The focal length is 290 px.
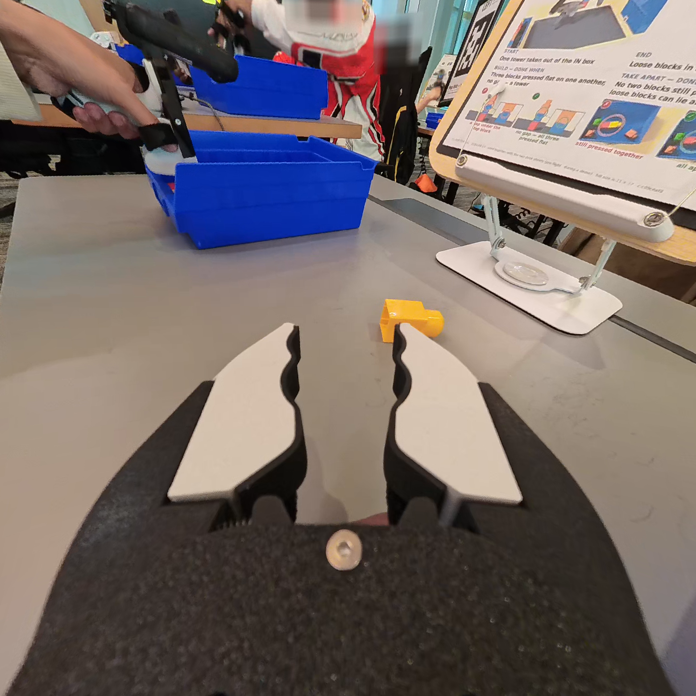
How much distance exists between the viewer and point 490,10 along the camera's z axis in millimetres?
937

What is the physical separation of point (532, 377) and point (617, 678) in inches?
10.93

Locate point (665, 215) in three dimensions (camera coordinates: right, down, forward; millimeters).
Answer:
(251, -104, 231)

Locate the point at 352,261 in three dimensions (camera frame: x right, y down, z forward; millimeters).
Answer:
(6, -123, 414)

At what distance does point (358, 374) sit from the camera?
0.254 m

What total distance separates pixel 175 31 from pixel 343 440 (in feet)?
1.551

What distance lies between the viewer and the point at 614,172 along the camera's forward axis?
10.46 inches

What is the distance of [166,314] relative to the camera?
0.284 metres

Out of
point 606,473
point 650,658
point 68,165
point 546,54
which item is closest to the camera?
point 650,658

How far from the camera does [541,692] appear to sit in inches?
1.43

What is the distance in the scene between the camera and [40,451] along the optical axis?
0.177 meters

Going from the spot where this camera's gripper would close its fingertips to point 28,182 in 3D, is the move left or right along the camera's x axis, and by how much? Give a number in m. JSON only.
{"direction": "left", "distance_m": 0.539}

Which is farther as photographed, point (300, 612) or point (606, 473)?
point (606, 473)

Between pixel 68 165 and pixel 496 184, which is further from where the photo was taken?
pixel 68 165

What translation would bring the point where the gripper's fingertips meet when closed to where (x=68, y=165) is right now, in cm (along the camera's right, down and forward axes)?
(-70.7, -45.1, 59.5)

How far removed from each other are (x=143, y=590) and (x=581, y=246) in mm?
1637

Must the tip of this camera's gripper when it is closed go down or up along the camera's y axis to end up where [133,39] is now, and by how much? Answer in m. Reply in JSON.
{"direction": "up", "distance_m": 0.327}

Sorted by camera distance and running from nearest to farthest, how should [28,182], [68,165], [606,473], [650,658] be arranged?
[650,658], [606,473], [28,182], [68,165]

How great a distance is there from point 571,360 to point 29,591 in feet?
1.389

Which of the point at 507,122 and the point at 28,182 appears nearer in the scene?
the point at 507,122

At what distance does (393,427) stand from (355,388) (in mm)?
166

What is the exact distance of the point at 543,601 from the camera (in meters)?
0.044

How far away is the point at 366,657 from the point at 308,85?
1002 millimetres

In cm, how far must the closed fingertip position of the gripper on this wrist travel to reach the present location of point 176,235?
38.9

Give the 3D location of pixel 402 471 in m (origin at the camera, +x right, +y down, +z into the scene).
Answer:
(0.013, 0.030, 0.071)

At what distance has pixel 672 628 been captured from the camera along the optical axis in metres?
0.148

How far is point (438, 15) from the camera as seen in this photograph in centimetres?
463.7
